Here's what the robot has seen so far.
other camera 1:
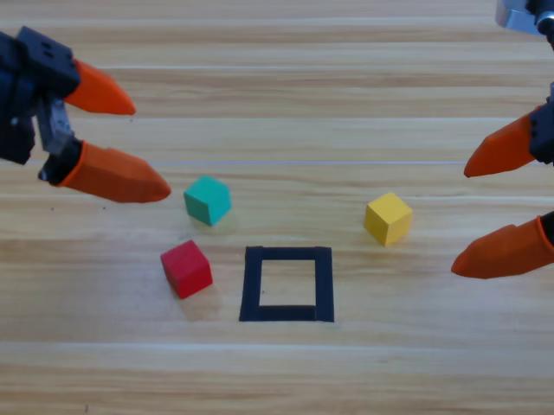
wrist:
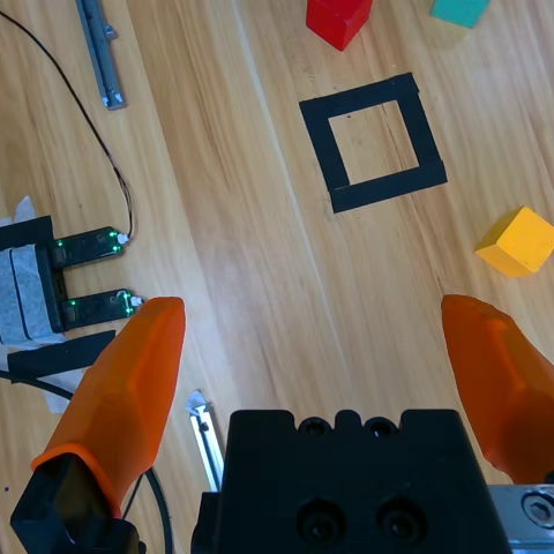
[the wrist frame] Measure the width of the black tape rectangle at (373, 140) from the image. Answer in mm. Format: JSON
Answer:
{"value_mm": 101}
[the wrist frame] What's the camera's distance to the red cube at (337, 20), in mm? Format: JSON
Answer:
{"value_mm": 358}
